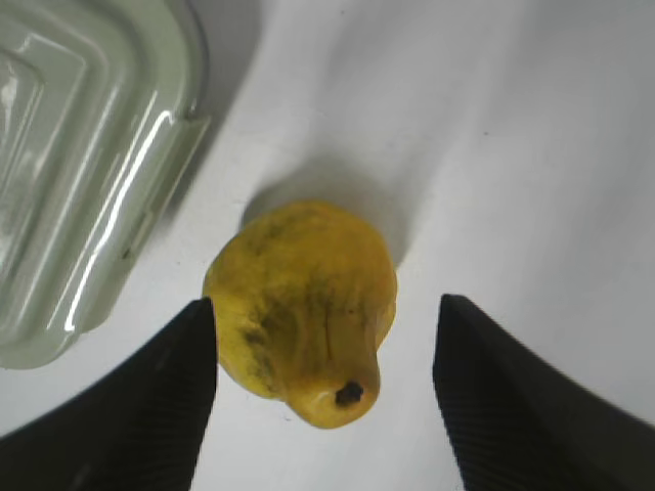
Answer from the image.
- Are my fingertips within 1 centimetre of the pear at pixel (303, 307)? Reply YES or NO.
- NO
